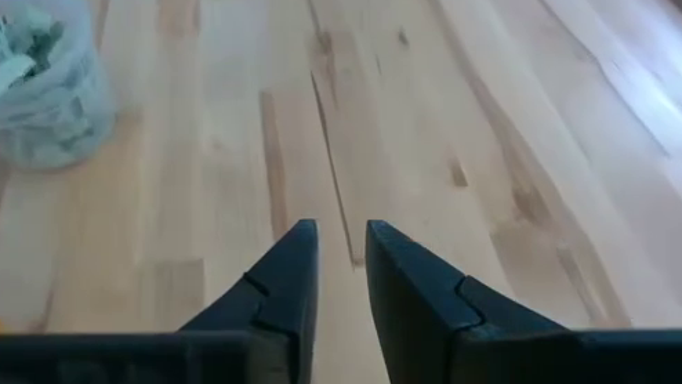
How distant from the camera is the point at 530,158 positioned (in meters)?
0.319

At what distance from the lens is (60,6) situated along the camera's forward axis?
0.266m

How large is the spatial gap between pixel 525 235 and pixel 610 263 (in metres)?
0.049

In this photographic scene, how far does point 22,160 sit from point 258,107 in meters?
0.163

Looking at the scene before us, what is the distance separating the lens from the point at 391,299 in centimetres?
8.7

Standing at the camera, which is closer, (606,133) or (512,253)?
(512,253)

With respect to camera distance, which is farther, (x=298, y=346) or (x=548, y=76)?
(x=548, y=76)

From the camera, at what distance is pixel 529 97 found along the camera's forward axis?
35.0 centimetres

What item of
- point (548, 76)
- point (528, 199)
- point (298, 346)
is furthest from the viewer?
point (548, 76)

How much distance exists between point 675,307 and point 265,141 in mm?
263

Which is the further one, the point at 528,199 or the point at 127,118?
the point at 127,118

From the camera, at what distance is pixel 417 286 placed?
7.4 centimetres

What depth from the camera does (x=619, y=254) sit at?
282 mm

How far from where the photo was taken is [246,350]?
0.036m

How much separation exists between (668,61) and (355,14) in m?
0.258

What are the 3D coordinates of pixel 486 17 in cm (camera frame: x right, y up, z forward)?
(12.8, 15.5, 40.2)

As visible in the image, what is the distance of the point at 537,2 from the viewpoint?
416mm

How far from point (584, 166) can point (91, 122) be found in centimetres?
33.3

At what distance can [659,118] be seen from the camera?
0.343 metres

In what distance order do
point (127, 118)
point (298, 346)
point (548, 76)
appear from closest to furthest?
point (298, 346) → point (127, 118) → point (548, 76)

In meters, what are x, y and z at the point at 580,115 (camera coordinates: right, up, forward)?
(0.176, 0.057, 0.342)

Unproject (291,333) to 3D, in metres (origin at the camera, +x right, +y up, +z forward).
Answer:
(-0.007, -0.019, 0.062)

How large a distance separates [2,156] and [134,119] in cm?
9.5
